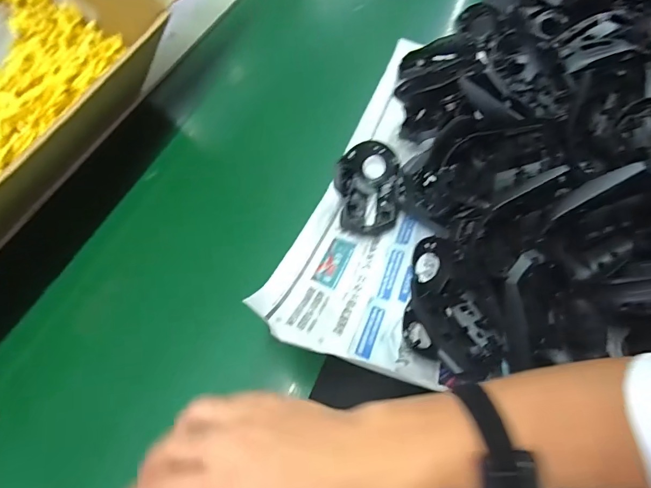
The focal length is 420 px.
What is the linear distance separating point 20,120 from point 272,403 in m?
0.443

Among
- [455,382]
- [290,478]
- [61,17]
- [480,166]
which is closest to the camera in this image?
[290,478]

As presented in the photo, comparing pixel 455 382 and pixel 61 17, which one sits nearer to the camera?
pixel 455 382

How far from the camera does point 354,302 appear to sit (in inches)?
16.18

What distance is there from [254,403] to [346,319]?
5.42 inches

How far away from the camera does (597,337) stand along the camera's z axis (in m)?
0.314

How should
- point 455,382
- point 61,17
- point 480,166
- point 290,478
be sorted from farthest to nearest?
point 61,17 > point 480,166 > point 455,382 > point 290,478

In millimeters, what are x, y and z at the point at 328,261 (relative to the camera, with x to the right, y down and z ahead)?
(5, 18, 439)

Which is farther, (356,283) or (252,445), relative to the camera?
(356,283)

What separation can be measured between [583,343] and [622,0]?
588 mm

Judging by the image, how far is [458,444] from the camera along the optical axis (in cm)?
23.1

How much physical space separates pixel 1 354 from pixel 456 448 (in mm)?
421

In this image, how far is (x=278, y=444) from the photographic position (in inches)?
9.39

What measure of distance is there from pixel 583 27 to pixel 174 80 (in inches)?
22.93

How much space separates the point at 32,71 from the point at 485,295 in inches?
21.88

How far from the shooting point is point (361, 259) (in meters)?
0.443

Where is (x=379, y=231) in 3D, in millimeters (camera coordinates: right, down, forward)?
(61, -14, 459)

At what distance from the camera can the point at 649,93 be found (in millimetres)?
339

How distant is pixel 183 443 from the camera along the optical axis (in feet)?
0.858

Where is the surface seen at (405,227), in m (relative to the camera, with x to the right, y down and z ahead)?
(0.088, -0.018, 0.452)

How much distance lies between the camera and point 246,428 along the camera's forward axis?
25.0cm

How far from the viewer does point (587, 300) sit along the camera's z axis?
308 millimetres

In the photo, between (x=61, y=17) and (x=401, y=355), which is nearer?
(x=401, y=355)
